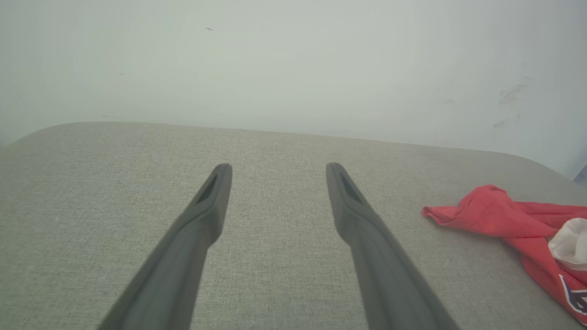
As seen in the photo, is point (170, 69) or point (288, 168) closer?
point (288, 168)

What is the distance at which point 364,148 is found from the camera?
45.0cm

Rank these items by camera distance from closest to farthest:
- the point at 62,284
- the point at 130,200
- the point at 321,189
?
the point at 62,284, the point at 130,200, the point at 321,189

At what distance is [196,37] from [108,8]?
7.26 inches

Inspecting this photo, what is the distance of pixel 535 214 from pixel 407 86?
434 mm

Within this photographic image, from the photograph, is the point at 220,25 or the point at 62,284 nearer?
the point at 62,284

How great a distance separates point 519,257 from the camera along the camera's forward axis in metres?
0.269

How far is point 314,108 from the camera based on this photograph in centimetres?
62.4

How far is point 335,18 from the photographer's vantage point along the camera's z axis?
51.6 cm

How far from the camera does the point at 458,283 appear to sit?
9.21 inches

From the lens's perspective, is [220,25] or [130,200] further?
[220,25]

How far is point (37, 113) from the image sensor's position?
21.66 inches

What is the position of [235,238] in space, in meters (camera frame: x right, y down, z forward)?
(-0.058, 0.072, 0.236)

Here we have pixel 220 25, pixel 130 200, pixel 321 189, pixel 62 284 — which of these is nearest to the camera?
pixel 62 284

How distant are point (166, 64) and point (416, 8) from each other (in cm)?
58.7

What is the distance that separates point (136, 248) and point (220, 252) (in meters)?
0.075

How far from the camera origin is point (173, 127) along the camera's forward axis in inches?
17.33

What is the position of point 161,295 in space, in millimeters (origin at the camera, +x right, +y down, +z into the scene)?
(-31, 31, 55)

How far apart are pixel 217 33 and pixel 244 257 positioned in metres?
0.486

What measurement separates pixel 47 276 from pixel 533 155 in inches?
47.05

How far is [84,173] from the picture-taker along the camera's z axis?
11.19 inches

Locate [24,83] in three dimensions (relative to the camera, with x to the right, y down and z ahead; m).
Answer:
(-0.644, -0.193, 0.510)

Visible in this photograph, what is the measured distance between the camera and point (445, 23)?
54.8 cm
